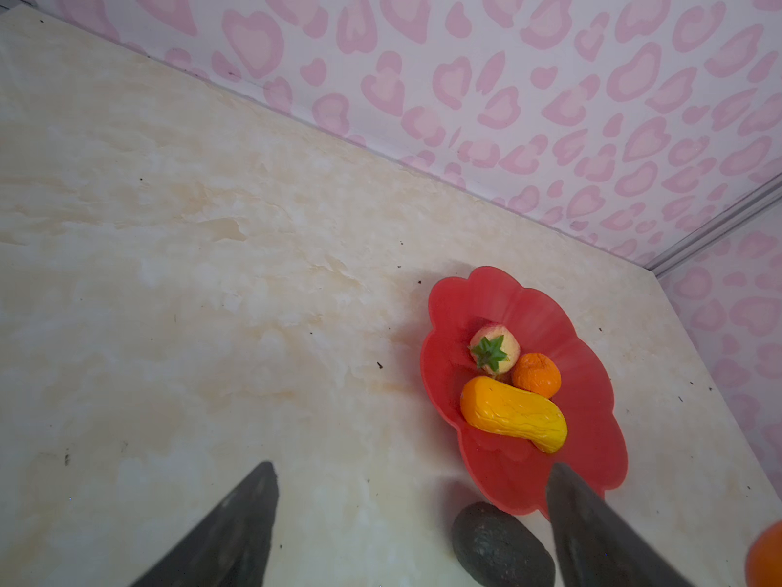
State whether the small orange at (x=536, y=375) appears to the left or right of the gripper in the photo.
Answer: right
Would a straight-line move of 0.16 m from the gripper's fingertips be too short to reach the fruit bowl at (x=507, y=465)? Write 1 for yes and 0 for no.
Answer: 1
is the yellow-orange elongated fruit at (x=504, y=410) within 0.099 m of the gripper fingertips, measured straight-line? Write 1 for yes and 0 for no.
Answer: 0
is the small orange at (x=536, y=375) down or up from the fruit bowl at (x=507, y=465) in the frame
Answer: up
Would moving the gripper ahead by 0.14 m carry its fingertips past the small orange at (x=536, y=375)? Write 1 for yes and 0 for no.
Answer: 0
